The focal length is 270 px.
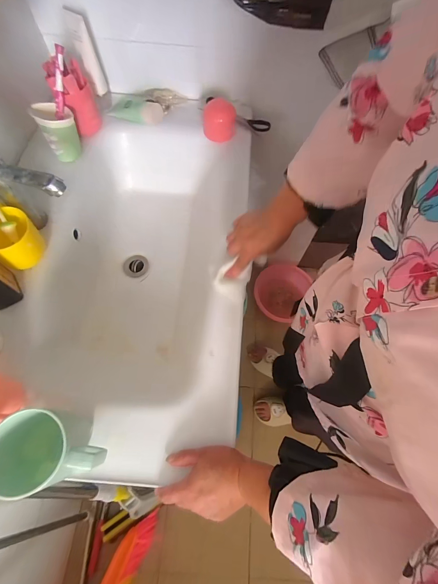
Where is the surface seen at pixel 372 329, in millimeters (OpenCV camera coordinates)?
(108, 26, 189)

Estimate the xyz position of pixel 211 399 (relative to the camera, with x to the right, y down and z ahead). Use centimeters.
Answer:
(-1.1, 16.7, 42.5)

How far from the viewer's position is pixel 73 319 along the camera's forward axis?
54.0cm

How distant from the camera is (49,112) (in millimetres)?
543

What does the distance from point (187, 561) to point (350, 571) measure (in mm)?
1051

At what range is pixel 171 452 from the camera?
0.385 meters

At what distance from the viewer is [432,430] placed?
0.479 feet

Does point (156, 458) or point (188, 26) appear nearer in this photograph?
point (156, 458)

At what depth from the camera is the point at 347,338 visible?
0.253 m

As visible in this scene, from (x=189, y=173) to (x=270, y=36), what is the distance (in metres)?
0.329

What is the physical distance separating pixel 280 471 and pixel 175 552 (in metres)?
0.960

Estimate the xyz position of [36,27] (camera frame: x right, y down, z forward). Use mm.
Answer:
(-385, -561, 577)

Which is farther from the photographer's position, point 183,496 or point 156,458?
point 156,458

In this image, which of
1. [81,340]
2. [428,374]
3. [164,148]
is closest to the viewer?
[428,374]

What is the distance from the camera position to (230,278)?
1.588 feet

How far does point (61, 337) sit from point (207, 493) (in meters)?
0.366

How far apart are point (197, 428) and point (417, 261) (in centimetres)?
35.9

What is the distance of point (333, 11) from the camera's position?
0.401m

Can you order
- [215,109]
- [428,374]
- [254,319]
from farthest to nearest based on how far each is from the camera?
[254,319], [215,109], [428,374]

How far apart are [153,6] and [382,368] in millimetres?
746

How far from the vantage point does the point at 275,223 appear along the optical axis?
0.407 metres

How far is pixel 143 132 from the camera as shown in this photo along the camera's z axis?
65.4 cm

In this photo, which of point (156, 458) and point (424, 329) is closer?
point (424, 329)
